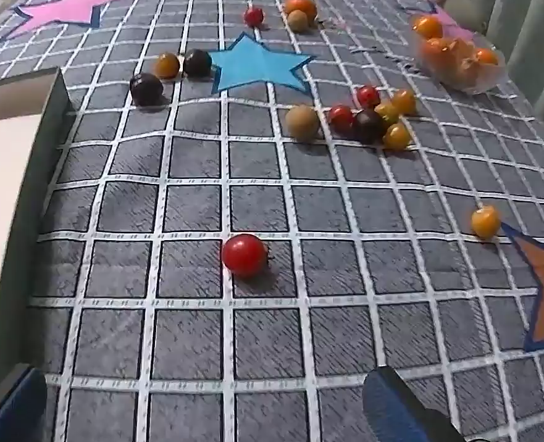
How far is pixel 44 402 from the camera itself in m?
0.09

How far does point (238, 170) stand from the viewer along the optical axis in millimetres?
251

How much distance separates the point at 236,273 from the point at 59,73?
8.62 inches

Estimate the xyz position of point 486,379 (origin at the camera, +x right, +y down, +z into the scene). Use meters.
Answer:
(0.127, 0.085, 0.179)

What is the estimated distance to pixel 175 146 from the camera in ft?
0.83

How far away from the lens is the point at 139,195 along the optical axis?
0.23 metres

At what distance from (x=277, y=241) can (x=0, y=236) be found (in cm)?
17.1

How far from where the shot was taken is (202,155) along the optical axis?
0.26 m

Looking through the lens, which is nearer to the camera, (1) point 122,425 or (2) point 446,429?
(2) point 446,429

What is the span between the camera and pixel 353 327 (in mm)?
192

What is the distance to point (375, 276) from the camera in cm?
21.2

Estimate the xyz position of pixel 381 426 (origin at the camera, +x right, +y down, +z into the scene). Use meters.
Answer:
(0.034, 0.057, 0.094)

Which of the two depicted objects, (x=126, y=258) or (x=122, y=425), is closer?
(x=122, y=425)

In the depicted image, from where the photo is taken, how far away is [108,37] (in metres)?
0.37

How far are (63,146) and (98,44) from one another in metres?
0.18

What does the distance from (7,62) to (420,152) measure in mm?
437

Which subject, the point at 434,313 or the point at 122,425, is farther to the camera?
the point at 434,313
